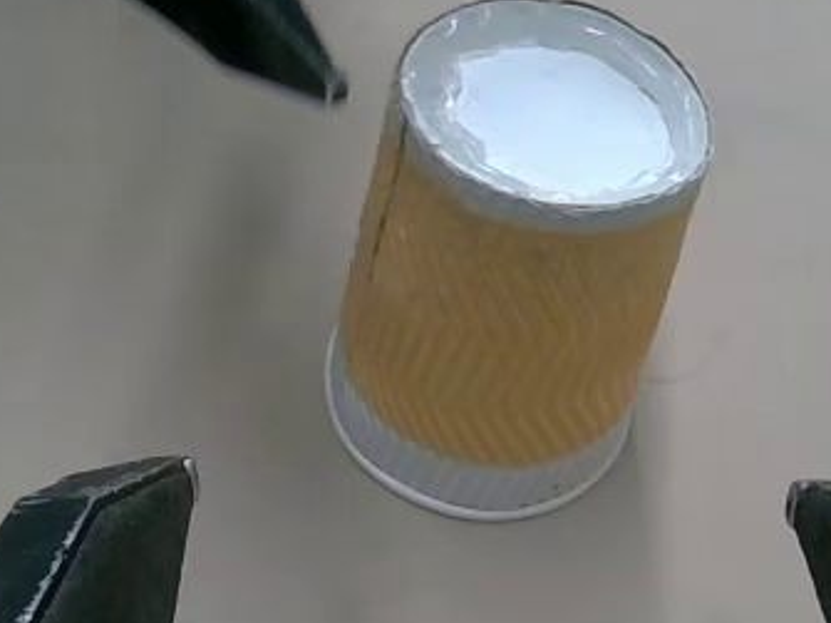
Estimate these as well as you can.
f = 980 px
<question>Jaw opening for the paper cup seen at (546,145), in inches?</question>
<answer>roughly 2.3 in</answer>
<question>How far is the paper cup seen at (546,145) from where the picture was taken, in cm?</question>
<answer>I'd say 16.2 cm.</answer>
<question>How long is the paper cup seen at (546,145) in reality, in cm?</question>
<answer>I'd put the paper cup seen at (546,145) at 10.1 cm.</answer>
